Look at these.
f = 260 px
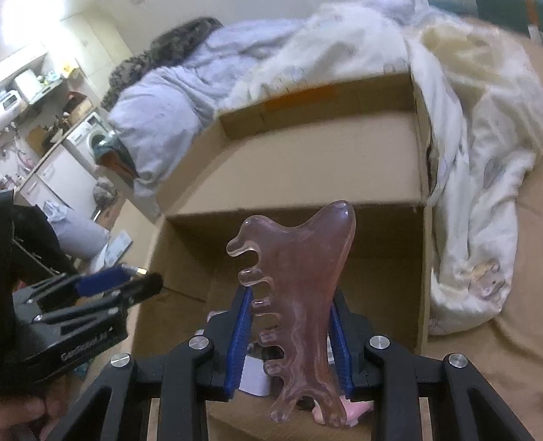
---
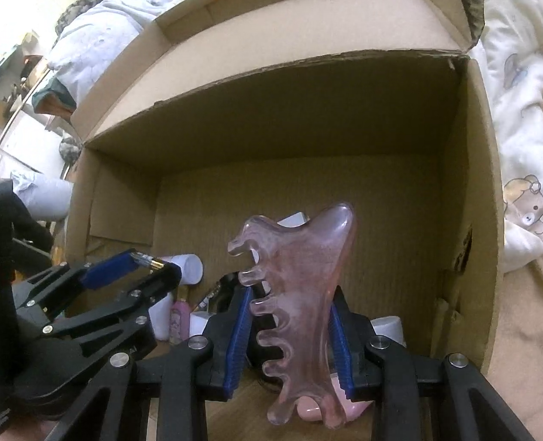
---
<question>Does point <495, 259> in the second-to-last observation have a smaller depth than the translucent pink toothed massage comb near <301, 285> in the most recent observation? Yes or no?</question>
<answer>no</answer>
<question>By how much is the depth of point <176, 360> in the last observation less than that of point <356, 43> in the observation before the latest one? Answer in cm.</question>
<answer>23.8 centimetres</answer>
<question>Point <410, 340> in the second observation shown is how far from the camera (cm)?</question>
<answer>14.3 centimetres</answer>
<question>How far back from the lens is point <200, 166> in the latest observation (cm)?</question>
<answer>24.5 centimetres</answer>
